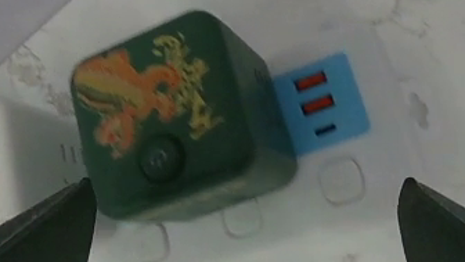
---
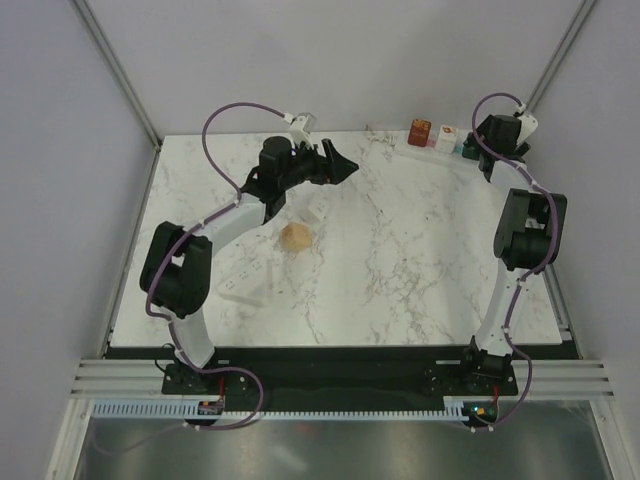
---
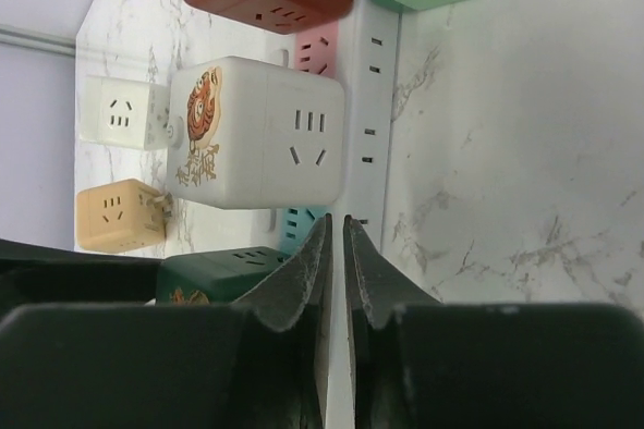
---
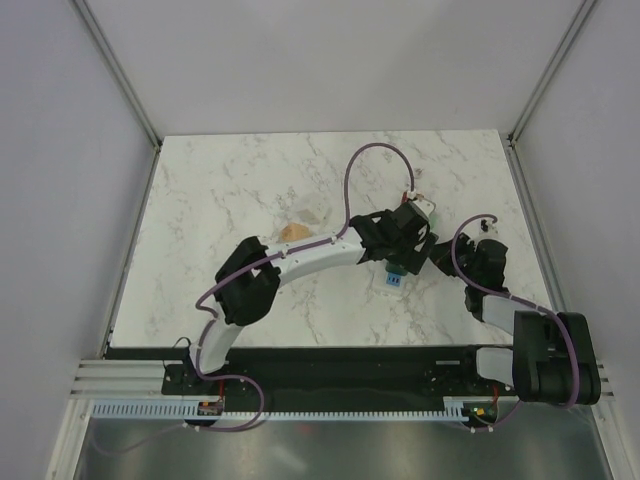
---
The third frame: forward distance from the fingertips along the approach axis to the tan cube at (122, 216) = 13.3 cm
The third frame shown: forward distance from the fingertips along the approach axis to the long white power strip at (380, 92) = 7.5 cm
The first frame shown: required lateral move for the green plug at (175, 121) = left
